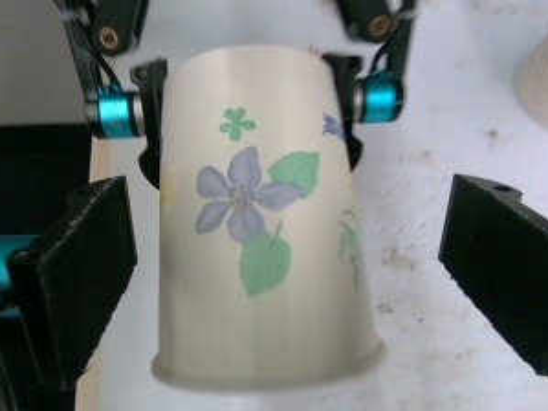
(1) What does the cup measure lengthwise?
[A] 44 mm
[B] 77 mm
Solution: [B] 77 mm
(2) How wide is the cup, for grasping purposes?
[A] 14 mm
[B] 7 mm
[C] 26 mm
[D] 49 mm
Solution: [D] 49 mm
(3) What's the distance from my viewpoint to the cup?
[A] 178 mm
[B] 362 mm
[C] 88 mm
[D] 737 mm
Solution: [C] 88 mm
